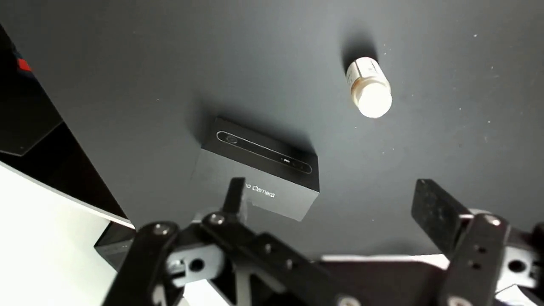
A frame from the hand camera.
[request] Which is smaller in real life, the bottle or the black box at (240, 153)?
[reply] the bottle
[request] in the photo, does the black box at (240, 153) have to go down or up to get to the bottle?
[reply] up
[request] Imagine someone sliding the bottle over to the black box at (240, 153). Right or left, in the image?
[reply] left
